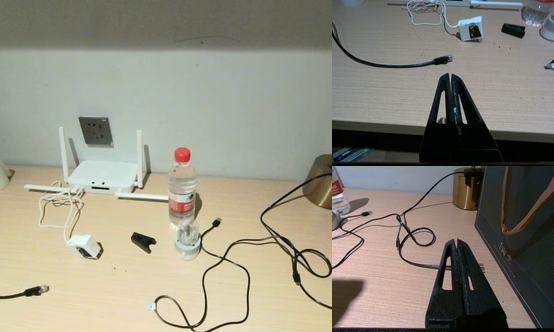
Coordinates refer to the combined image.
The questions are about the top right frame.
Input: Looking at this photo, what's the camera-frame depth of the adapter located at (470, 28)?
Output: 39.6cm.
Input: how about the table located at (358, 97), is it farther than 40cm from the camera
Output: No.
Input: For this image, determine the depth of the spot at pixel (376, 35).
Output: 42.2cm.
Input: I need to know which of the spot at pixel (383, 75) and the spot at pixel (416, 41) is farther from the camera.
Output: The spot at pixel (416, 41).
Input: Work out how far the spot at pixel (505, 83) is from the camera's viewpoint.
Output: 31.9cm.
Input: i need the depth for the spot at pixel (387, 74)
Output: 31.8cm.
